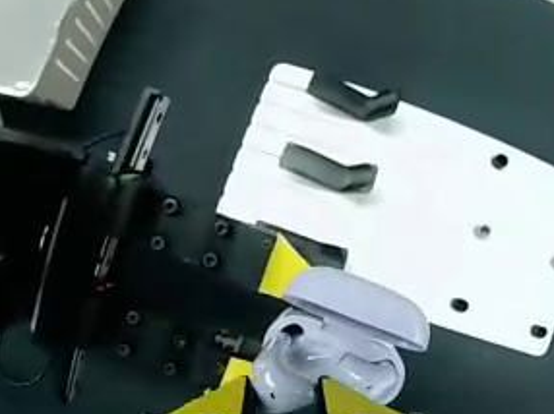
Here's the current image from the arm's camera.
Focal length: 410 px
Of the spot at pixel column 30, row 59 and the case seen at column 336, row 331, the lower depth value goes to the case seen at column 336, row 331.
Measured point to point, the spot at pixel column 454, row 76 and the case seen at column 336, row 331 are twenty-eight centimetres apart.
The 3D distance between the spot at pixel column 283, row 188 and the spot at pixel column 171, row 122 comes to eleven centimetres.
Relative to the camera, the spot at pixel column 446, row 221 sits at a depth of thirty centimetres.
